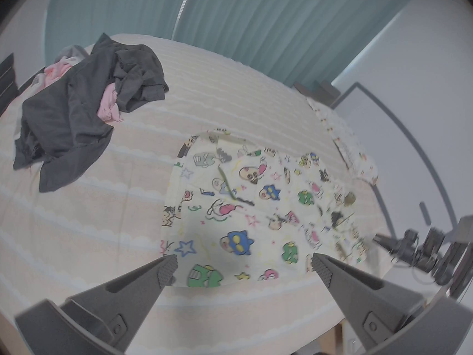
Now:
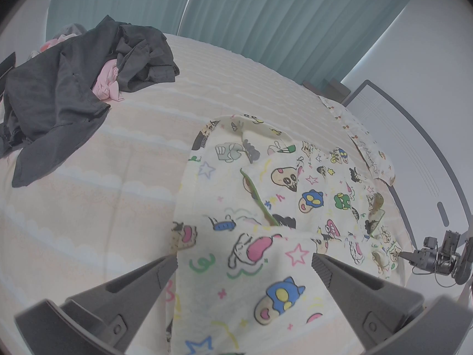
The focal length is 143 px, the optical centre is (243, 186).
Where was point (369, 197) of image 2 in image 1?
[337, 195]
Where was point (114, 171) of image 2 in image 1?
[122, 180]
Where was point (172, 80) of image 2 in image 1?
[162, 97]
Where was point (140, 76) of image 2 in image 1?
[135, 97]
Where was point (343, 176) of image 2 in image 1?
[311, 176]
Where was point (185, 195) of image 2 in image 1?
[170, 195]
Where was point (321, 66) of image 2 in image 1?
[311, 67]
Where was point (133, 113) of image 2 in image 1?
[132, 133]
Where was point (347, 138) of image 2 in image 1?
[328, 140]
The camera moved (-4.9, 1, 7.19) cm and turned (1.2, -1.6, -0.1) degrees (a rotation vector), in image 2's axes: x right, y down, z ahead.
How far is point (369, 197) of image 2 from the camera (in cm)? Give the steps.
In image 1: (337, 195)
Lens distortion: too large to triangulate
Depth by eye ~ 32.9 cm
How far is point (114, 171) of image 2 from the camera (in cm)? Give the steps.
In image 1: (122, 180)
Lens distortion: too large to triangulate
Depth by eye ~ 12.7 cm
